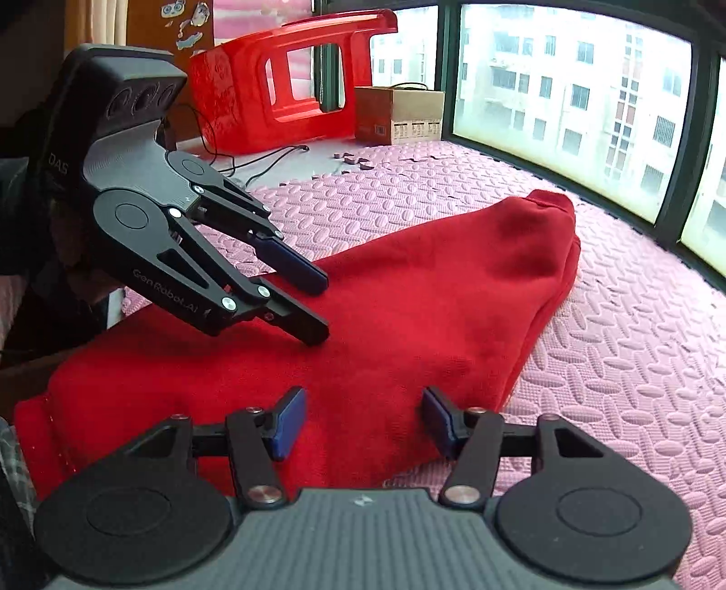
depth of the red plastic stool at [282, 86]:
0.90 m.
real distance the point at [487, 257] to the point at [174, 174]:
0.25 m.
the cardboard box at [399, 115] depth (from camera):
0.67 m.
